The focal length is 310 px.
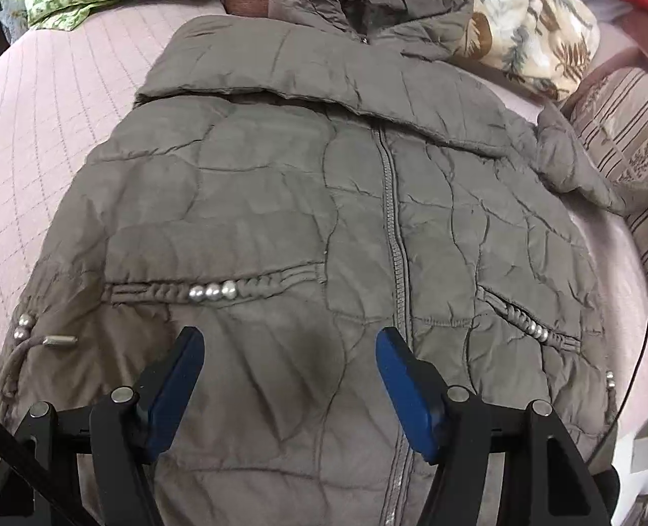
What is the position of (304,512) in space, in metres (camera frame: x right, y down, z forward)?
(-0.006, 0.130, 0.123)

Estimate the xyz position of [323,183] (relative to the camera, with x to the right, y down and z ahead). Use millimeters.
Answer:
(0, -59, 227)

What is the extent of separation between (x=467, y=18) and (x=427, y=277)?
1.553ft

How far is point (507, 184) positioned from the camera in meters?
0.295

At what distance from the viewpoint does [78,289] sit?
5.59 inches

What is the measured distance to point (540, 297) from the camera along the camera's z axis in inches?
8.80

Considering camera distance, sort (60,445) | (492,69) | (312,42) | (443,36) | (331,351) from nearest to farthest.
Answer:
1. (60,445)
2. (331,351)
3. (312,42)
4. (443,36)
5. (492,69)

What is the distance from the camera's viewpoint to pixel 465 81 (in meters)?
0.397

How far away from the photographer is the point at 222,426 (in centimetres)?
13.5

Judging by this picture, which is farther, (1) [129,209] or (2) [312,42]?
(2) [312,42]

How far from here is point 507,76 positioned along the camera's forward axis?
0.484 metres

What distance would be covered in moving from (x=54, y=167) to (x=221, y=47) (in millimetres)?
208

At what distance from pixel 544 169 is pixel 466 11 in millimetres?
296

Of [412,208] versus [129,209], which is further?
[412,208]

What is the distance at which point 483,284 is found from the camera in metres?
0.216

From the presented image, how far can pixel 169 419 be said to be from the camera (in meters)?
0.070

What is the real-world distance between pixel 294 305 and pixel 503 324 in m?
0.157

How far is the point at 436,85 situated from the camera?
36.2 centimetres

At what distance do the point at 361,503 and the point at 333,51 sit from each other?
39.4 cm

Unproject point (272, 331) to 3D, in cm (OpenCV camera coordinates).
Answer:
(-2.7, 3.8, 16.5)

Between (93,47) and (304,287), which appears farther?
(93,47)

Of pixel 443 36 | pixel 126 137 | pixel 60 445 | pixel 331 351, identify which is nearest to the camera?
pixel 60 445

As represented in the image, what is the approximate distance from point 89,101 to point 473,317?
0.449m
